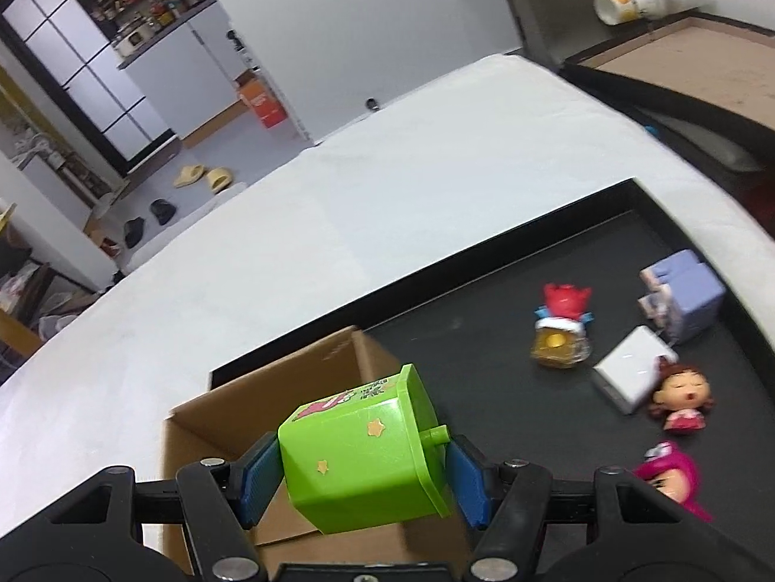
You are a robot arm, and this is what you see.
**Question:** Would a person carrying the brown-haired doll at column 683, row 395 over to the green toy block at column 361, row 453 have to move it toward the right or the left side of the photo?
**Answer:** left

**Question:** Look at the tray at column 459, row 317. Is the green toy block at column 361, row 453 closer to the camera than that, or farther?
**Answer:** closer

**Question:** Along the horizontal axis of the image, is the brown-haired doll at column 683, row 395 left or right of the tray at column 459, row 317?
**Answer:** right

**Question:** is the green toy block at column 361, row 453 more than 6.2 cm across
Return a boolean.
**Answer:** false

**Question:** Depth relative to the camera, the green toy block at column 361, row 453 vs the brown-haired doll at column 683, row 395: closer or farther?
**Answer:** closer

